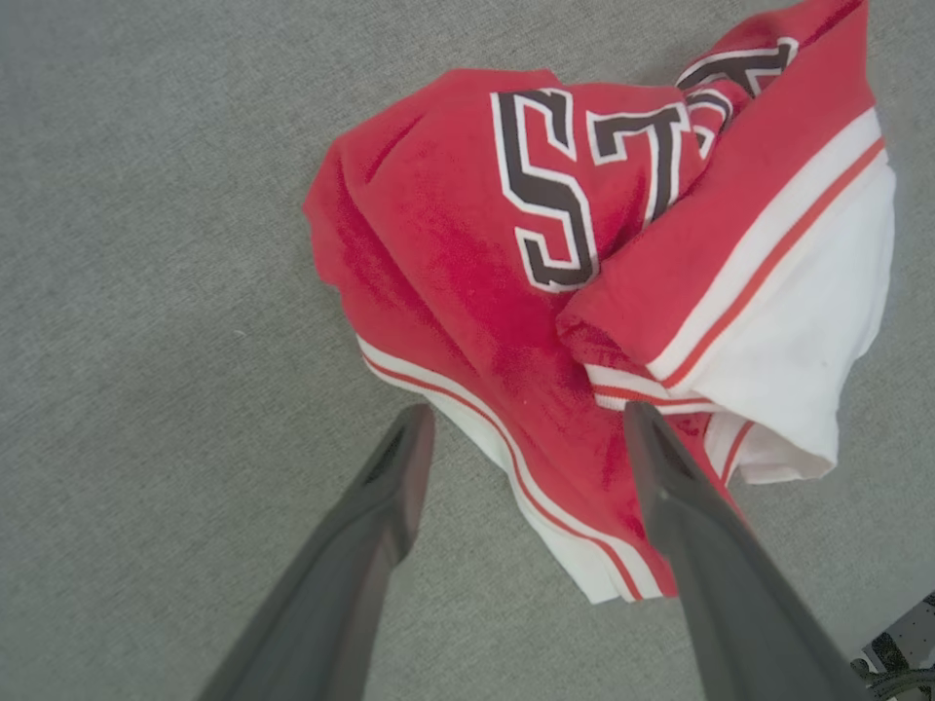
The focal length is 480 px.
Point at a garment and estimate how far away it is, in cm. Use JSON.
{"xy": [601, 244], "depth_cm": 13.4}
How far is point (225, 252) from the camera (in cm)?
17.9
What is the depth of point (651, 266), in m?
0.125
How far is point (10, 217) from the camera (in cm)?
17.5
